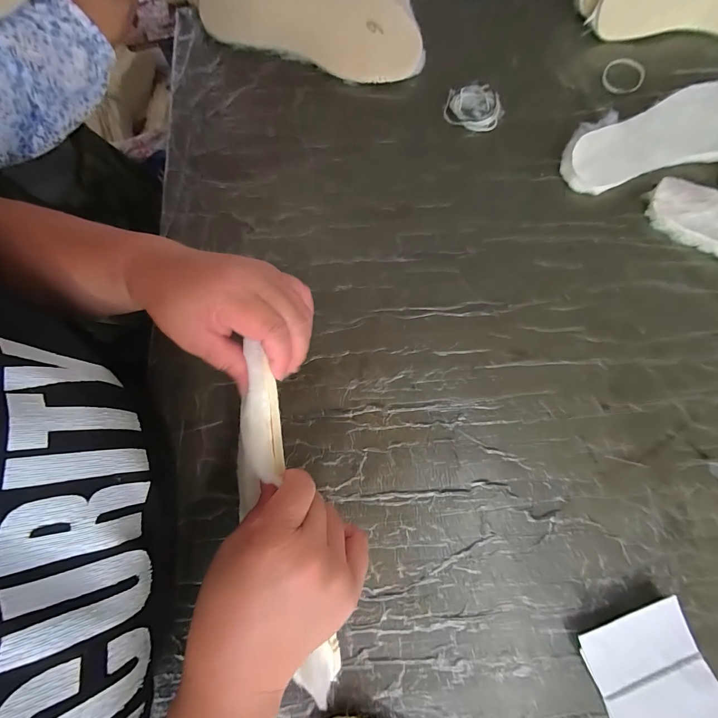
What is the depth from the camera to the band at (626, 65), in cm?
41.2
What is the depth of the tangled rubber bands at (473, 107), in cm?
40.3
